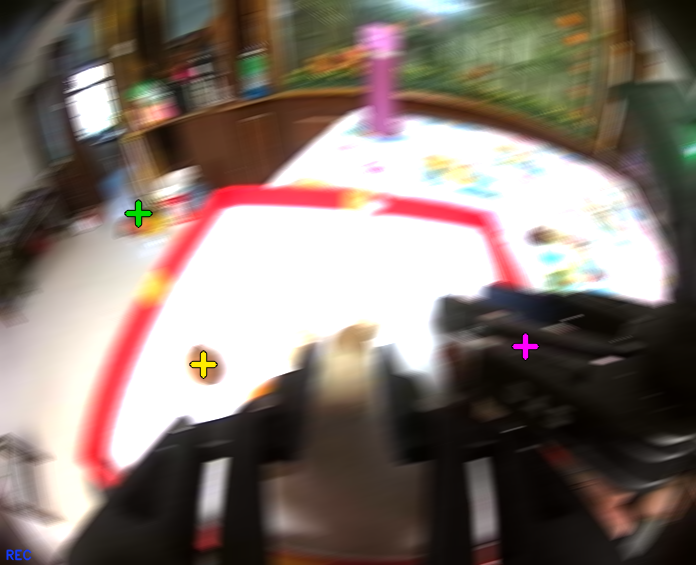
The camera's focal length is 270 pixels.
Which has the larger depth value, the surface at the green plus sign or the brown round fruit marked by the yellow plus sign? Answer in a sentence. Between the surface at the green plus sign and the brown round fruit marked by the yellow plus sign, the greater distance from the camera belongs to the surface at the green plus sign.
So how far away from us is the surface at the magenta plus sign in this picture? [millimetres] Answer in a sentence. The range from the camera to the surface at the magenta plus sign is 68 mm.
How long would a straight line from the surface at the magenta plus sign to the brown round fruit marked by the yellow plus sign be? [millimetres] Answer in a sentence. The brown round fruit marked by the yellow plus sign lies at a distance from the surface at the magenta plus sign of about 146 mm.
